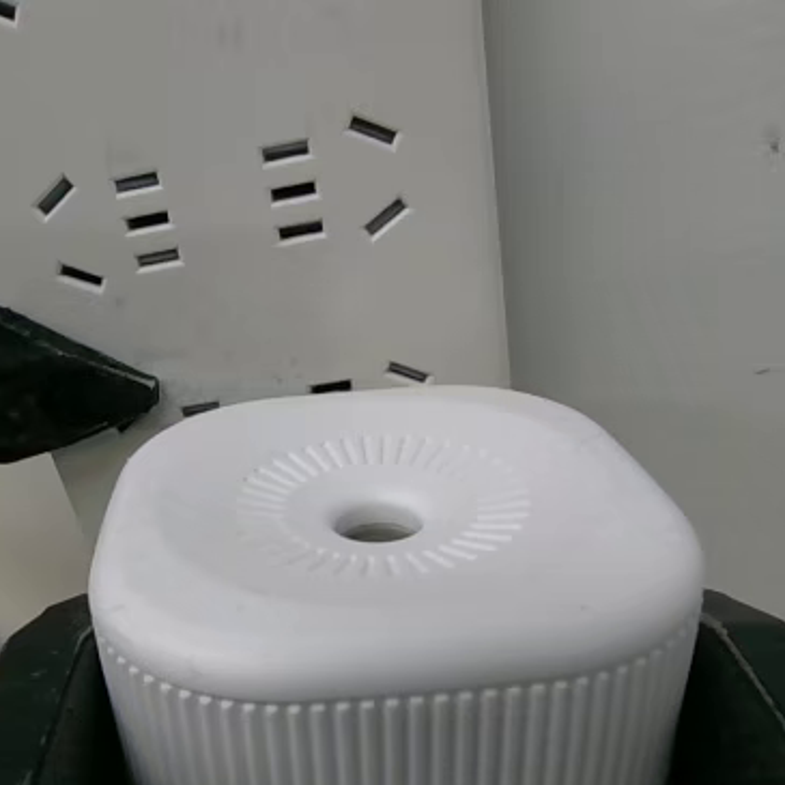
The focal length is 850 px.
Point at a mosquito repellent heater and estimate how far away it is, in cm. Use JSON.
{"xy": [392, 687], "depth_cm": 6.3}
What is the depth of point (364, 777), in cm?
6.5
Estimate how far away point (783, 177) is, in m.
0.146
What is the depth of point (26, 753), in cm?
6.5
